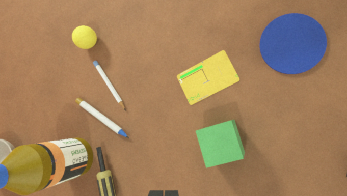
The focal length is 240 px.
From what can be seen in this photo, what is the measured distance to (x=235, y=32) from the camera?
356mm

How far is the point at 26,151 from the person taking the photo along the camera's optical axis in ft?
1.08

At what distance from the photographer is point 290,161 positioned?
321mm

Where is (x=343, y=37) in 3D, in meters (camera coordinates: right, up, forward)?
(0.232, 0.082, 0.308)

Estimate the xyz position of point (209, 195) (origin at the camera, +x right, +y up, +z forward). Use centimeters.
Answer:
(5.5, -14.6, 35.5)

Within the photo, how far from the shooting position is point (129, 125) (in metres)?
0.41

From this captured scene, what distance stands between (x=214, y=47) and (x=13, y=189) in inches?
13.18

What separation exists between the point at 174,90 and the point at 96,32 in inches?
7.43

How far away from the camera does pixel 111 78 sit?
42.2cm

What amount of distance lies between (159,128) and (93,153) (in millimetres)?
132

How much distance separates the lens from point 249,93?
34.4cm

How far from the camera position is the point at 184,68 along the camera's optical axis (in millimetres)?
379

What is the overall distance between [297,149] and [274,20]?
0.610ft

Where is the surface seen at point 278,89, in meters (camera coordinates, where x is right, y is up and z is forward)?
(0.151, 0.012, 0.331)

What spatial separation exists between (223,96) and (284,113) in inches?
3.52

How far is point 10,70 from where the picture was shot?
19.73 inches

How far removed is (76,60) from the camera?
0.45m
